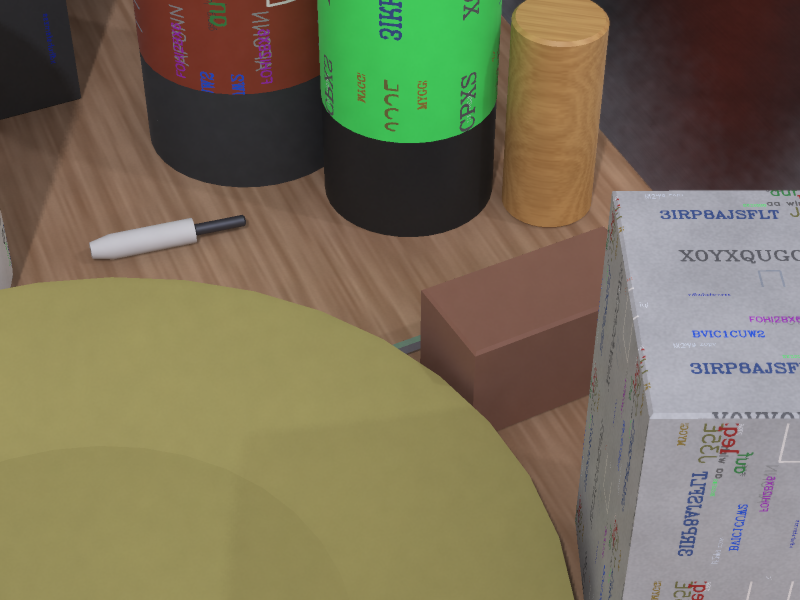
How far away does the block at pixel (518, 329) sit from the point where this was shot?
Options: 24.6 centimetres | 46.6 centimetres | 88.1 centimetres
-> 46.6 centimetres
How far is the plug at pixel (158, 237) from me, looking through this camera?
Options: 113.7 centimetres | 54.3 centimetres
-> 54.3 centimetres
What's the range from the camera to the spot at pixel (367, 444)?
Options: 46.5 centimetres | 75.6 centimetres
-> 46.5 centimetres
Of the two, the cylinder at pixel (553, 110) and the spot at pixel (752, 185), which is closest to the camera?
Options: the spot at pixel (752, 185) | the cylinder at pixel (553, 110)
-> the cylinder at pixel (553, 110)
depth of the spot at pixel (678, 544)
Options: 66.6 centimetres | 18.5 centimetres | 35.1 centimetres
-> 35.1 centimetres
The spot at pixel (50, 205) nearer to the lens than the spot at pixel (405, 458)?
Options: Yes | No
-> No
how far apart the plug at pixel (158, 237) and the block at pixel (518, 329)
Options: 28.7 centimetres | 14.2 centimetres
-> 14.2 centimetres
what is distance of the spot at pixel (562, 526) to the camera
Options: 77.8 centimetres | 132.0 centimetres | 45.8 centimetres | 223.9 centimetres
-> 45.8 centimetres
